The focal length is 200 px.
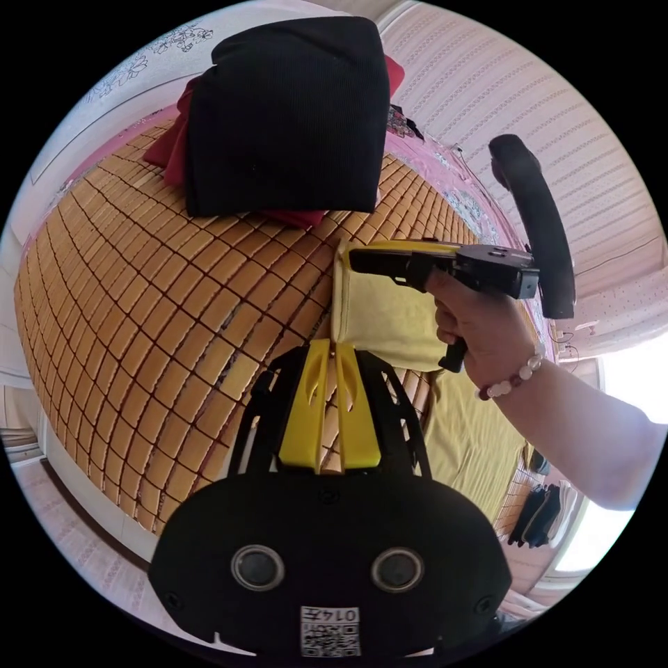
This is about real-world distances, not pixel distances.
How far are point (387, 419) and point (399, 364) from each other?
6.42 inches

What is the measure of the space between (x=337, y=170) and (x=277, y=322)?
0.569 ft

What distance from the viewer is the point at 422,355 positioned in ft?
0.787

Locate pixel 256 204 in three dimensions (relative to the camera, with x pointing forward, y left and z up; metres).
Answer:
(0.174, 0.089, 0.150)

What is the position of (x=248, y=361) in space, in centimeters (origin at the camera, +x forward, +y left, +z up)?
(17.0, 8.1, -1.9)

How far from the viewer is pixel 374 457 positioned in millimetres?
61

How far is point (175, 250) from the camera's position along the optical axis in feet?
0.507

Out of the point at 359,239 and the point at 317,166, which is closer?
the point at 317,166

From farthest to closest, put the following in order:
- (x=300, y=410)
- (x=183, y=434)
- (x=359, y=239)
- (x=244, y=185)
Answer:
1. (x=359, y=239)
2. (x=244, y=185)
3. (x=183, y=434)
4. (x=300, y=410)

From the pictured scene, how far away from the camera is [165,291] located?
0.146m

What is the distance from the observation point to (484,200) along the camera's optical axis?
2.372 ft

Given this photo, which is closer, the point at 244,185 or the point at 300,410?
the point at 300,410

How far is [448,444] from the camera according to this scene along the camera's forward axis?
0.809 ft

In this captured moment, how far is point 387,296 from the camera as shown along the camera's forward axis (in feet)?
0.779

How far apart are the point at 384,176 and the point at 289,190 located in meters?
0.308

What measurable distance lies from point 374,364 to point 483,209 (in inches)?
42.52

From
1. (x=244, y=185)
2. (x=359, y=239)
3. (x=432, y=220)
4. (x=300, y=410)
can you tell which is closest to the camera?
(x=300, y=410)

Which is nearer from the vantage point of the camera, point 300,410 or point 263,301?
point 300,410

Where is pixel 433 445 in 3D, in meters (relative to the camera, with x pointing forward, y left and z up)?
(0.235, -0.137, -0.148)

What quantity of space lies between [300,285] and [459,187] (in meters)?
0.896

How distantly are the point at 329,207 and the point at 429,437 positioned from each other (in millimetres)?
319

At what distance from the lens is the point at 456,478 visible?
243 millimetres

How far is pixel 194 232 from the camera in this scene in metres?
0.165
